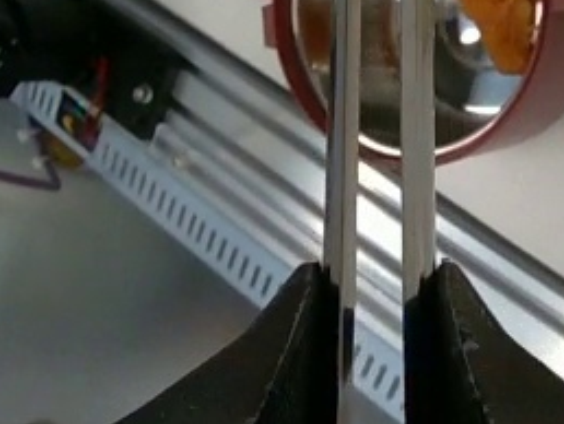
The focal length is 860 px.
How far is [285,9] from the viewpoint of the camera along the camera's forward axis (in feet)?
1.38

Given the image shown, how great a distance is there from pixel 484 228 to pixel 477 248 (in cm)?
1.2

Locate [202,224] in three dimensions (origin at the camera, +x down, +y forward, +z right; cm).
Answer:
(0.8, 60.8, -5.3)

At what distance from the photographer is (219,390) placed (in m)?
0.10

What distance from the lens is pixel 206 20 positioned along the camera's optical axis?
0.58m

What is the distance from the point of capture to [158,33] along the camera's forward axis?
0.61 meters

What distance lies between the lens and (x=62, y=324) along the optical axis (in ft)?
2.40

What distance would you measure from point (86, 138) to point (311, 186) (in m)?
0.22

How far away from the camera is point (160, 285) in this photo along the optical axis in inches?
25.40

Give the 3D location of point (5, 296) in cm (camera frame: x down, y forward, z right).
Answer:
(7.1, 78.0, -23.4)

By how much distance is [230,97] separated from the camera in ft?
1.89

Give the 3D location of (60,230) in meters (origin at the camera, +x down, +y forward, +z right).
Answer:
(0.014, 0.715, -0.174)

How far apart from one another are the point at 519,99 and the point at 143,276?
383 mm

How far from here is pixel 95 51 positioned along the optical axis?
0.64 metres

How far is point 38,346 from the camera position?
0.76 metres
